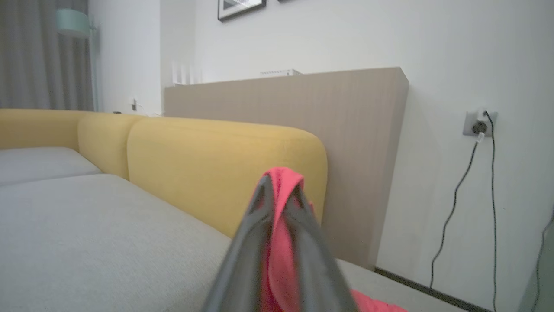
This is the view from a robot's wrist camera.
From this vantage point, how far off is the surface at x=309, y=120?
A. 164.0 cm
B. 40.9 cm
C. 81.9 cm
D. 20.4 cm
C
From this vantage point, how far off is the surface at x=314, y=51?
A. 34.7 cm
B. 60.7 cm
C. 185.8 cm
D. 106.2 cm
D
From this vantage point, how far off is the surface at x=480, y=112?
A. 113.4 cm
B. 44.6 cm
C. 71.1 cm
C
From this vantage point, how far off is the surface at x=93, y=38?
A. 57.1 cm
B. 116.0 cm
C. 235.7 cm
C
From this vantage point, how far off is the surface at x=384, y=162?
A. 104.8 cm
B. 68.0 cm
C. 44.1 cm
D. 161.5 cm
B
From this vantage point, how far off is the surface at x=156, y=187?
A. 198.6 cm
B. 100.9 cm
B
